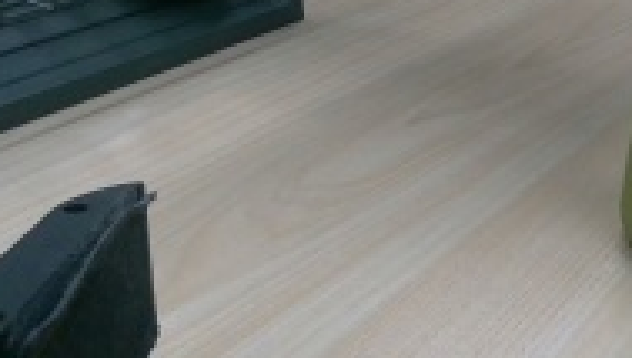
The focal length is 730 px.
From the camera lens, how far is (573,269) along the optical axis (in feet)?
0.77

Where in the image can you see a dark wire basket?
(51, 5)

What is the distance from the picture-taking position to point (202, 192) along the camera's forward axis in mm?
292

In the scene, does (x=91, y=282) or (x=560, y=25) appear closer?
(x=91, y=282)

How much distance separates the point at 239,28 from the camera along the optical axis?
428 millimetres

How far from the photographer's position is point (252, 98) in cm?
36.6

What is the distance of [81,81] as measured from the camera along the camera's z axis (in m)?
0.37

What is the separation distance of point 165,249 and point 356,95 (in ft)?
0.46

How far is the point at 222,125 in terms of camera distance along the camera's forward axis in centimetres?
34.3

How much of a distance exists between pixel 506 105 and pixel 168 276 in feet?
0.60

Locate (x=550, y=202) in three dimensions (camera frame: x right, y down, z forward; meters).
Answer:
(0.089, 0.009, 0.270)

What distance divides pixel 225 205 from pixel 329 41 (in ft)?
0.58

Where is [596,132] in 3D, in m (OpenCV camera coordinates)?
(0.125, -0.021, 0.316)

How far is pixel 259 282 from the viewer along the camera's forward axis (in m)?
0.24

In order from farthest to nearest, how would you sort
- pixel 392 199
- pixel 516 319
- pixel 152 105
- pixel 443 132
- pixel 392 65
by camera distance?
pixel 392 65 → pixel 152 105 → pixel 443 132 → pixel 392 199 → pixel 516 319

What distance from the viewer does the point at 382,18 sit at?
0.46 m

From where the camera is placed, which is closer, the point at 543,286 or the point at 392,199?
the point at 543,286

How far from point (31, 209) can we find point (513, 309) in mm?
187
